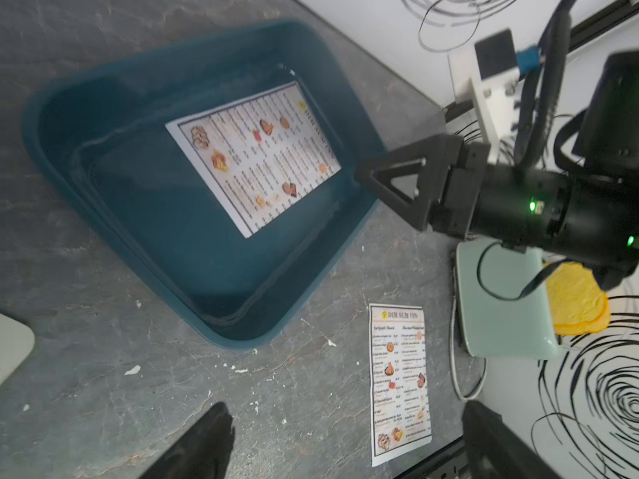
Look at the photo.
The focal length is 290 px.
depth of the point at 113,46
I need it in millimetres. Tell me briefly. Somewhere near 315 mm.
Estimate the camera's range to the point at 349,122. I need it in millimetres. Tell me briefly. About 443 mm.
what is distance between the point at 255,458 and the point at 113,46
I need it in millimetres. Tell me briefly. Approximately 428 mm.
